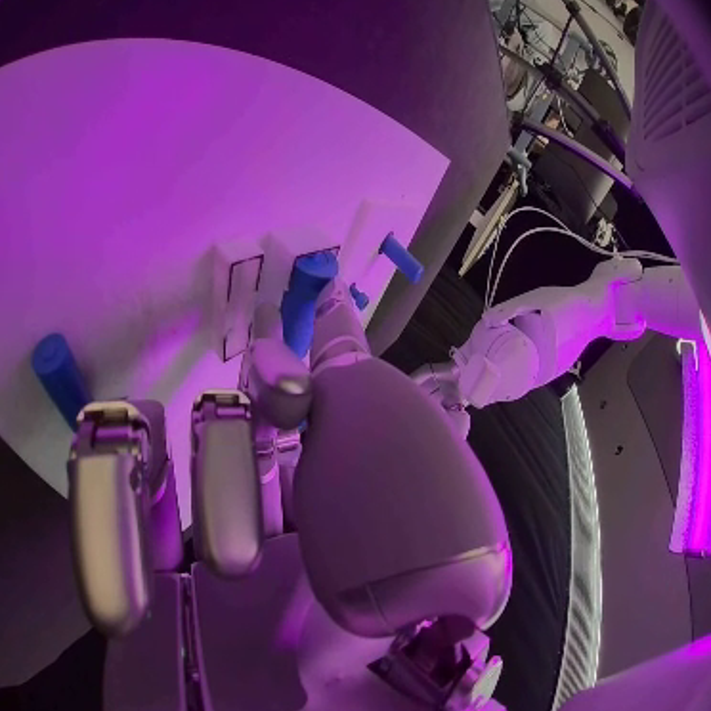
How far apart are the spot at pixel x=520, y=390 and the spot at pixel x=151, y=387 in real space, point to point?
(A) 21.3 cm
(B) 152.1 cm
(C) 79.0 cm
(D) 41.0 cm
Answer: D
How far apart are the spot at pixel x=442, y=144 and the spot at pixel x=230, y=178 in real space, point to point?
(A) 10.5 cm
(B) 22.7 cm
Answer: B
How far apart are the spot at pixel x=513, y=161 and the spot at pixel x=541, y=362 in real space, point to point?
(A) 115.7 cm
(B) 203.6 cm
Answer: A
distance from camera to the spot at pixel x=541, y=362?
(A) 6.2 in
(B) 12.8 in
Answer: B
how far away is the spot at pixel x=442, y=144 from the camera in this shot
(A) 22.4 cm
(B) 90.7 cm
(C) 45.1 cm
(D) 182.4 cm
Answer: A
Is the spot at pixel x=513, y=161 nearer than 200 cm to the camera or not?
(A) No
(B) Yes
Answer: B
